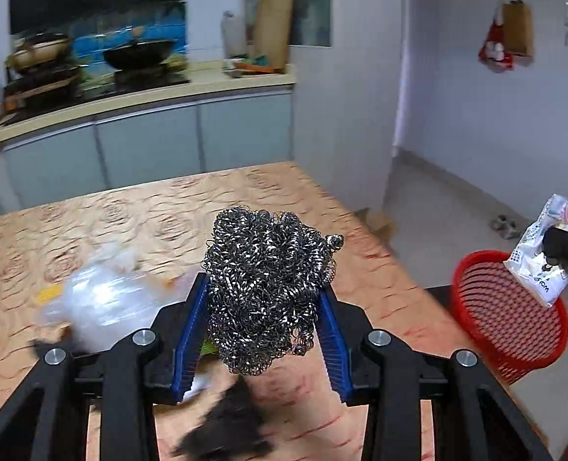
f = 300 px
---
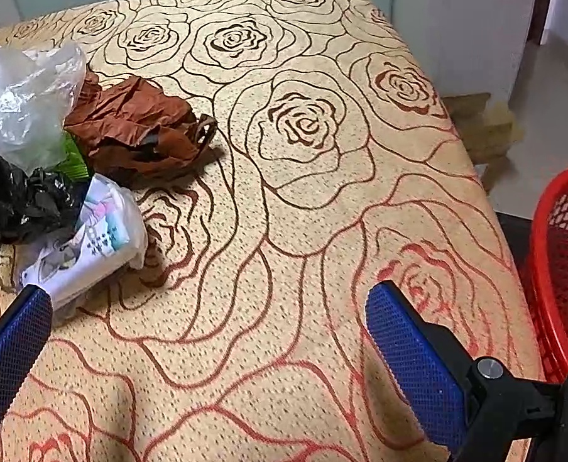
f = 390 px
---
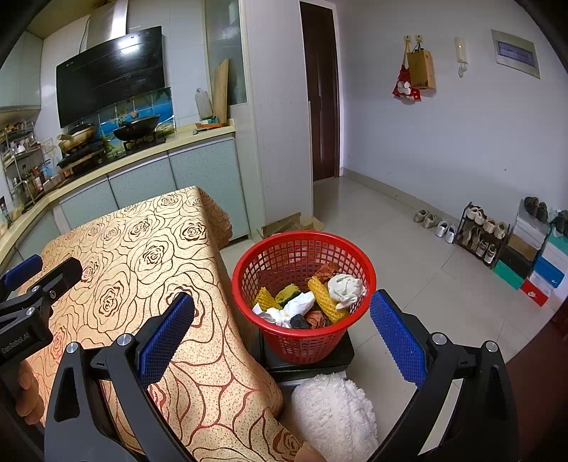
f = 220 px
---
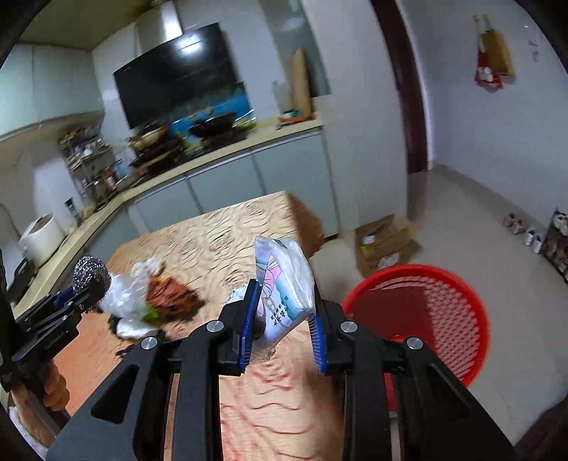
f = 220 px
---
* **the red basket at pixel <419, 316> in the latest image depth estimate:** 11.7 inches
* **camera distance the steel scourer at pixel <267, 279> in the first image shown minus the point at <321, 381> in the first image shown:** -5.3 inches
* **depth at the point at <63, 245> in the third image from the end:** 6.1 inches
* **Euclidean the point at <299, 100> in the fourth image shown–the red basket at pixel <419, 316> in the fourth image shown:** 45.9 inches
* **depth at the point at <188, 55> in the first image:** 51.0 inches
